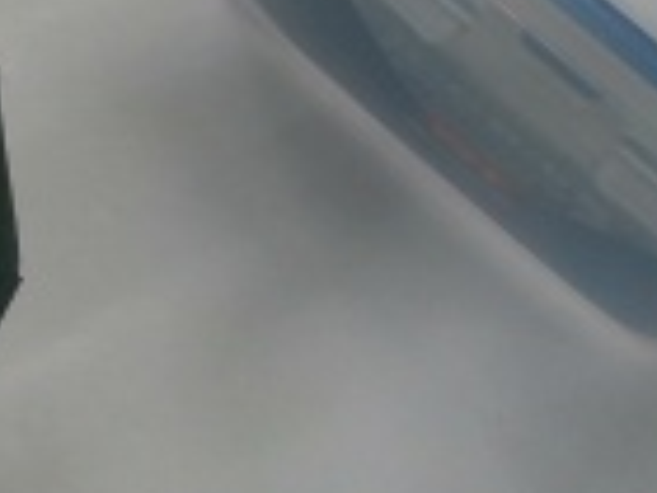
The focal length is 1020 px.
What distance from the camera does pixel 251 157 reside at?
17.2cm

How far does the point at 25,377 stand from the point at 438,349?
66 mm

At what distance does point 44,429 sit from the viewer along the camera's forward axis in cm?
15.4

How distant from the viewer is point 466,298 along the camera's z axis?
0.175 meters

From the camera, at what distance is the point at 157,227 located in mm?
166

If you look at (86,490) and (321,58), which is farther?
(321,58)

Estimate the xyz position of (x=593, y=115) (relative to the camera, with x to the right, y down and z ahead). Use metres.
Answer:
(0.034, -0.017, 0.133)

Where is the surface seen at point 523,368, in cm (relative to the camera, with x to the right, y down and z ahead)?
(3.2, 2.0, 17.4)

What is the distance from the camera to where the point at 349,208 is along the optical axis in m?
0.174

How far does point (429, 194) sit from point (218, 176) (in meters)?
0.037

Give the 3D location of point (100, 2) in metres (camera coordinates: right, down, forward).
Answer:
(-0.040, -0.042, 0.172)

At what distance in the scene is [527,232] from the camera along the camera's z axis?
0.180 m

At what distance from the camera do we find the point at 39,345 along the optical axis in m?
0.157

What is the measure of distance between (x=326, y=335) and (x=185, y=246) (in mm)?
27

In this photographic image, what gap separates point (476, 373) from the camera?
0.564 ft

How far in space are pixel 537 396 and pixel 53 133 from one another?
91 millimetres

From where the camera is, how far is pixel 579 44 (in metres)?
0.123

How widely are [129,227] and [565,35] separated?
0.077 metres
